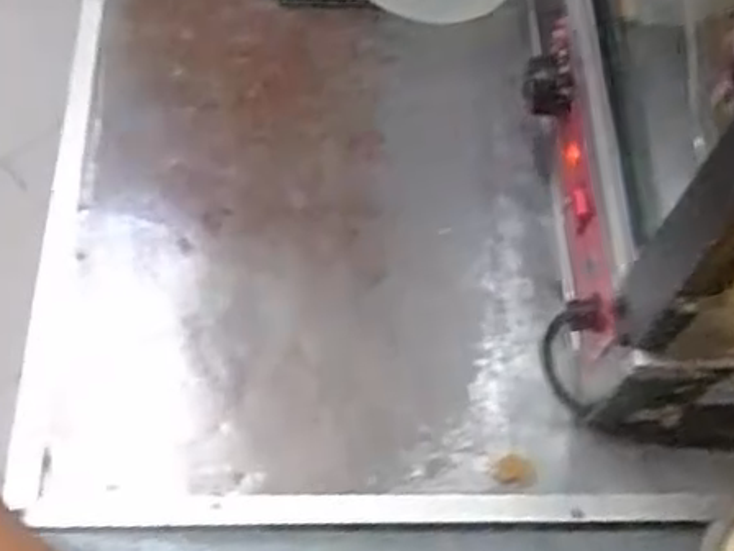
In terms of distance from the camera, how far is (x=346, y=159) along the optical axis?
729 mm

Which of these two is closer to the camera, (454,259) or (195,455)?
(195,455)

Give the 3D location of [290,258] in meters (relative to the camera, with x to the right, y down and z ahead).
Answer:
(-0.052, -0.012, 0.695)

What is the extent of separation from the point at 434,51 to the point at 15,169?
3.471ft

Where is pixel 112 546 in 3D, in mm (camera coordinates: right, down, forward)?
(-146, 154, 594)

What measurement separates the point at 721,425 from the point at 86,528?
394 millimetres

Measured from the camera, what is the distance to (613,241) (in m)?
0.65

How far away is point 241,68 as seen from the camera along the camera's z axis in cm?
74.9

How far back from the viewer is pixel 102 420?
62.8 centimetres

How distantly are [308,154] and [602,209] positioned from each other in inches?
8.42

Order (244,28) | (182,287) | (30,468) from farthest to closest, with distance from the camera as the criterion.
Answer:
1. (244,28)
2. (182,287)
3. (30,468)

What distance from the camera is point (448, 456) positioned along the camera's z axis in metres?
0.63

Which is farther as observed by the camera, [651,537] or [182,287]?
[182,287]

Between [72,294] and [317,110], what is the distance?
0.717 feet

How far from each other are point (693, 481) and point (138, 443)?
13.42 inches

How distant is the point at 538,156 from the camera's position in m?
0.73

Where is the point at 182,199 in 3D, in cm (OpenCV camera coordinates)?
(-13.0, -5.4, 70.8)

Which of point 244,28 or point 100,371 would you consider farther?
point 244,28

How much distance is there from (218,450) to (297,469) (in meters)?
0.05

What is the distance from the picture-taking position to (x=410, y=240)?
0.70 meters

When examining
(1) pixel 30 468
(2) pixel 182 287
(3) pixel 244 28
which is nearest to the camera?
(1) pixel 30 468

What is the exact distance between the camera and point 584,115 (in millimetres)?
649

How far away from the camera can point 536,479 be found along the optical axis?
0.63 metres
